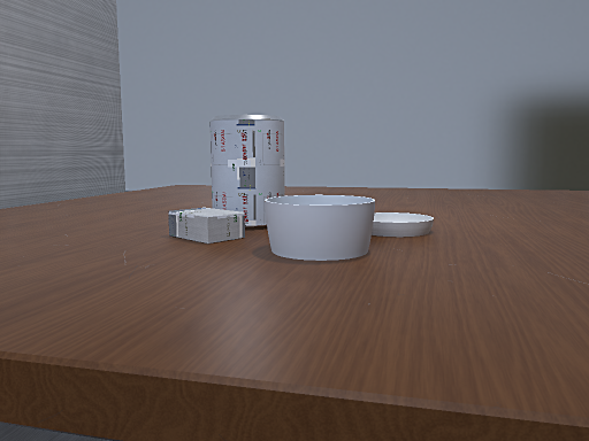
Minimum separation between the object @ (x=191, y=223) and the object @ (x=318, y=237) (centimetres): 4.3cm
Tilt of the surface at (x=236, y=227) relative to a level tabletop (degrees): 90°
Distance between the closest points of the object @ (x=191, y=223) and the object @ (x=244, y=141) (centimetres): 1.8cm
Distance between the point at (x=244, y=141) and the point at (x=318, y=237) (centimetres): 16.5cm
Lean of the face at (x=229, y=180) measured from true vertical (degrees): 0°
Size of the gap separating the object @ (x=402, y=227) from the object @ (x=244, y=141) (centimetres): 7.3cm
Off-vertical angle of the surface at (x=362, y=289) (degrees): 90°
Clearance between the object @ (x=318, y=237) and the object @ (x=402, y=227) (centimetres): 4.3cm
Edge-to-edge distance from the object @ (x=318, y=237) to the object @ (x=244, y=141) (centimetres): 7.1cm
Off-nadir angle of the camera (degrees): 82°
